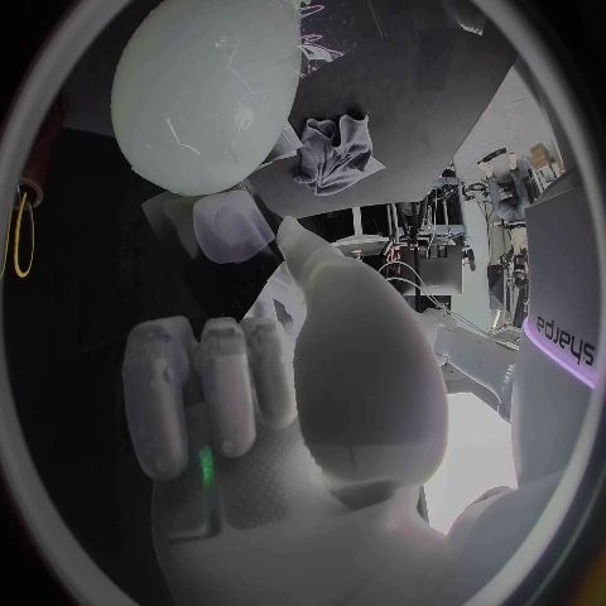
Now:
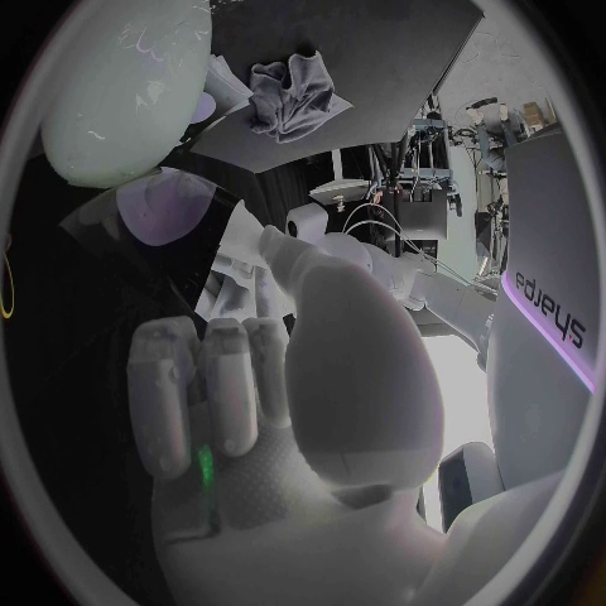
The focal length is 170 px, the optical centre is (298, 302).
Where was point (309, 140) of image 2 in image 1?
[342, 196]
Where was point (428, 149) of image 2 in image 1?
[443, 206]
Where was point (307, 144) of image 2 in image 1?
[338, 199]
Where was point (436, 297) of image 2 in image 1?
[459, 351]
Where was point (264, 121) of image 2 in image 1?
[306, 173]
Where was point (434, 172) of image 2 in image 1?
[449, 228]
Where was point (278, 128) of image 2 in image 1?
[317, 181]
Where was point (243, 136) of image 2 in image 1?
[283, 184]
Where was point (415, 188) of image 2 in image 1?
[432, 245]
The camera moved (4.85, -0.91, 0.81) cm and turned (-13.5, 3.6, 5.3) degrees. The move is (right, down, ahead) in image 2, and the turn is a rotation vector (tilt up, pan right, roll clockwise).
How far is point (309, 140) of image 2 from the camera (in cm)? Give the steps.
Match in image 1: (342, 196)
Lens distortion: too large to triangulate
Estimated depth ≈ 45.2 cm
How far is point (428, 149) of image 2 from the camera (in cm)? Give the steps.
Match in image 1: (443, 206)
Lens distortion: too large to triangulate
Estimated depth ≈ 103.6 cm
